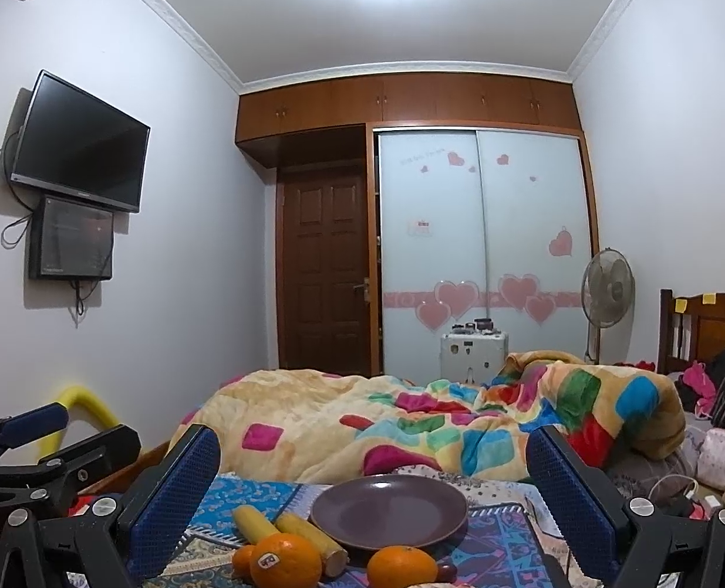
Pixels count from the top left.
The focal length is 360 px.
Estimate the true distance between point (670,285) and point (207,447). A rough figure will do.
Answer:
193cm
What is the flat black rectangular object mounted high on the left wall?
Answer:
A television
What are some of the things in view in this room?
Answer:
Bed, colorful blanket, plate, oranges, fan, television, wardrobe, door
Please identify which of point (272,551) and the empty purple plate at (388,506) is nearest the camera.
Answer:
point (272,551)
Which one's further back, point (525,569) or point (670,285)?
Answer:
point (670,285)
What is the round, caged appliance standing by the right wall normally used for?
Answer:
Blowing air to cool people
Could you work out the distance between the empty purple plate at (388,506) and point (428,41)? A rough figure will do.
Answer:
259cm
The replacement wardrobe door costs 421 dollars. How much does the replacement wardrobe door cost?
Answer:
421 dollars
